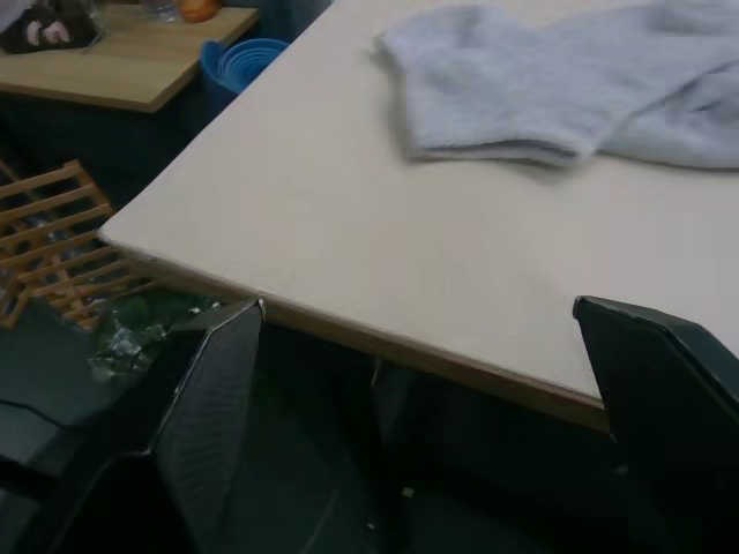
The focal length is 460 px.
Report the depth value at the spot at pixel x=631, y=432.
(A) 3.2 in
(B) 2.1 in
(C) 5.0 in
A
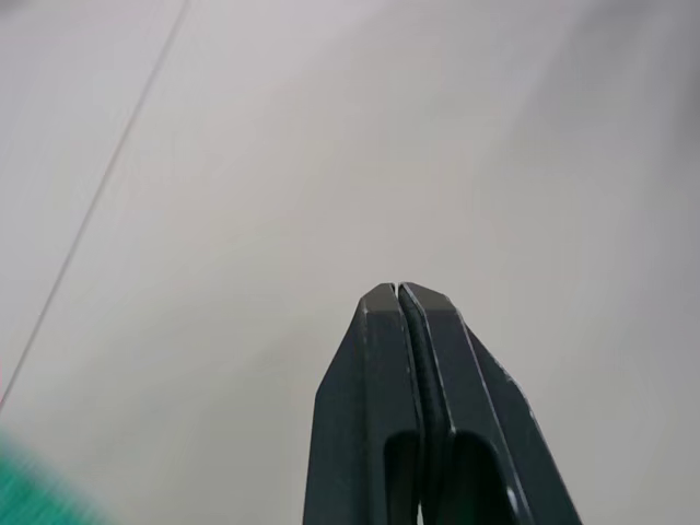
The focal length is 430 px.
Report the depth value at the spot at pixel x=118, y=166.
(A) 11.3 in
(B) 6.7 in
A
